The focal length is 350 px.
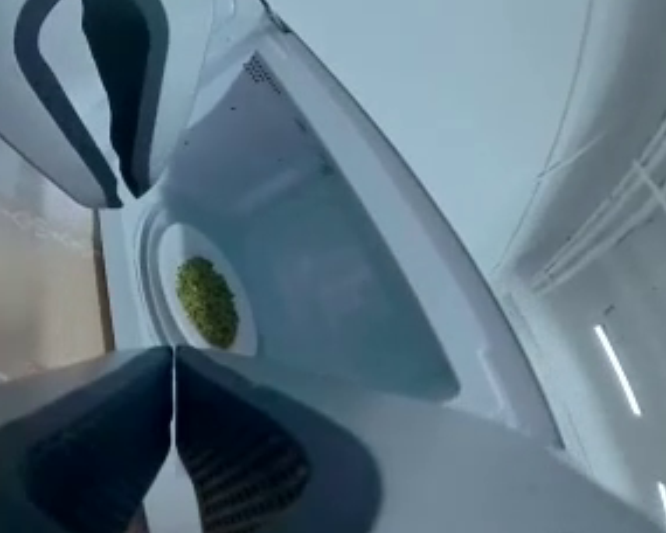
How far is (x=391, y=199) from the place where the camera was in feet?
0.708

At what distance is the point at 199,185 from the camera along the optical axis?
0.396m

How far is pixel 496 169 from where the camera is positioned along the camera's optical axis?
187.7 cm

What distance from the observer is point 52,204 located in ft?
0.775

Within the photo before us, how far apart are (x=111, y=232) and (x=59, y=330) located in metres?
0.097

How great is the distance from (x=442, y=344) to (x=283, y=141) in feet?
0.974

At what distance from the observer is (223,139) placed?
353 mm

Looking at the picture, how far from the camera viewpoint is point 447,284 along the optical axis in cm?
20.0

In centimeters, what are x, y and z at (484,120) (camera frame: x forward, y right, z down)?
(137.0, 61.9, -52.3)

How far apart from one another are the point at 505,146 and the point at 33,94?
1940 millimetres

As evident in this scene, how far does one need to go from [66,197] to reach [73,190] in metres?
0.217

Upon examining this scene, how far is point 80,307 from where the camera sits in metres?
0.230

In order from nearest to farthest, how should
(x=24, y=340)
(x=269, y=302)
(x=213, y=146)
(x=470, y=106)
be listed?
(x=24, y=340)
(x=213, y=146)
(x=269, y=302)
(x=470, y=106)

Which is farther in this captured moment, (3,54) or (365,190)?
(365,190)

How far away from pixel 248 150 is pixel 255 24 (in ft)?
0.527

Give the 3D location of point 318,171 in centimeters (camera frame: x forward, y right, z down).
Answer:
(48.1, -1.5, -12.6)

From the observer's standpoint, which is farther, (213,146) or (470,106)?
(470,106)

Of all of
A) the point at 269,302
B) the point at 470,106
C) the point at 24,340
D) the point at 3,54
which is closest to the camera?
the point at 3,54

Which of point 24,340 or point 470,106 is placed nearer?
point 24,340

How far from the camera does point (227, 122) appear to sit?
1.102 ft

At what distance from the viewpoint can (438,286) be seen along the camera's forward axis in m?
0.201

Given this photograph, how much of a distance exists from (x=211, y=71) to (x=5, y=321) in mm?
257

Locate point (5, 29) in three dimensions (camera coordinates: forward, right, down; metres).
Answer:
(0.049, -0.078, -0.059)
